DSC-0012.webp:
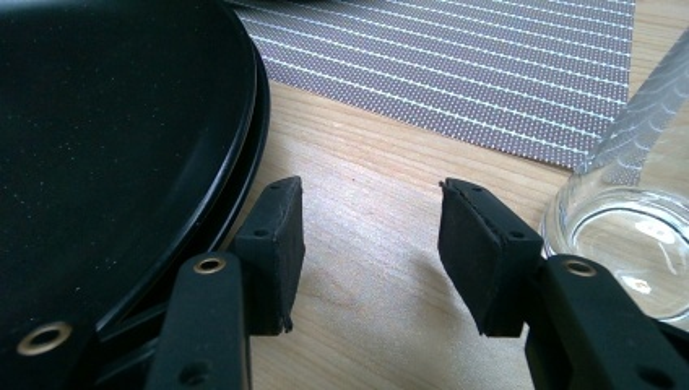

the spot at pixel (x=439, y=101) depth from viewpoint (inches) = 6.1
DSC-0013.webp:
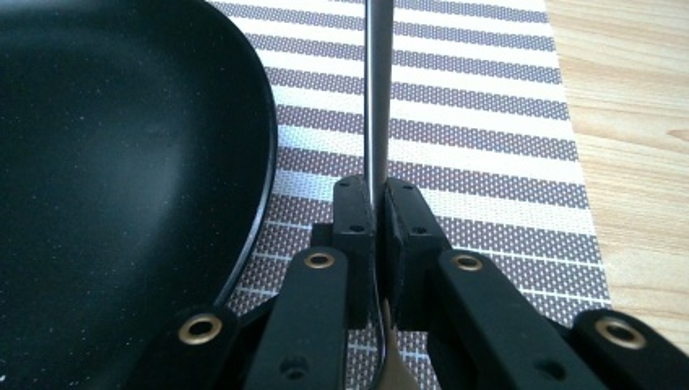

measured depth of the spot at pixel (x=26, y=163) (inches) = 5.1
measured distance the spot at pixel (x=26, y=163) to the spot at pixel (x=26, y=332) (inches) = 2.5
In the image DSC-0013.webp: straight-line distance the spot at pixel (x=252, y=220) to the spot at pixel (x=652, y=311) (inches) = 5.4
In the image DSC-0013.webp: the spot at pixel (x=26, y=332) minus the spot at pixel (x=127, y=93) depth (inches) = -1.7
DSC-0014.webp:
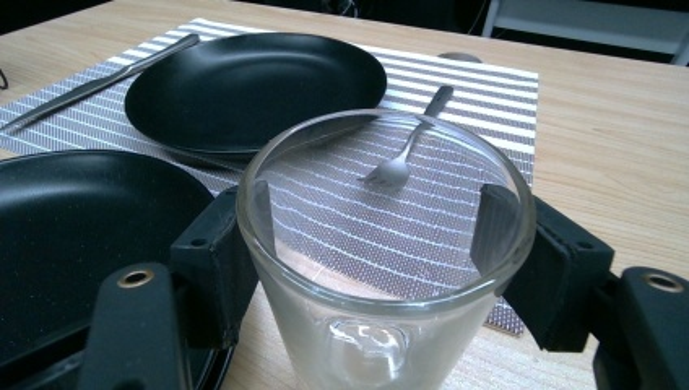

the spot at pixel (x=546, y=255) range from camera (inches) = 3.0
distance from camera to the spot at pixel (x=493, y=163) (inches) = 3.6
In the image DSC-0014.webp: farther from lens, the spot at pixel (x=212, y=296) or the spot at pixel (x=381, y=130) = spot at pixel (x=381, y=130)
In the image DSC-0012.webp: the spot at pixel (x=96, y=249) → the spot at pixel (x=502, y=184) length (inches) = 5.3
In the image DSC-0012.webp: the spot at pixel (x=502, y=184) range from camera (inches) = 5.2
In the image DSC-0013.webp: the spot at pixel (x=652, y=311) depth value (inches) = 4.7
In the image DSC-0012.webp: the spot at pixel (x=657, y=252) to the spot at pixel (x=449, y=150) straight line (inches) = 2.9
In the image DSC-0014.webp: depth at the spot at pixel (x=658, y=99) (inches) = 12.6
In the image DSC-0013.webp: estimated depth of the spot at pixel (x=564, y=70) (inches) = 6.9
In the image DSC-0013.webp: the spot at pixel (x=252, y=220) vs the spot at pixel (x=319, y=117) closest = spot at pixel (x=252, y=220)
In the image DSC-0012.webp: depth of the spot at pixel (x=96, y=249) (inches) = 3.9
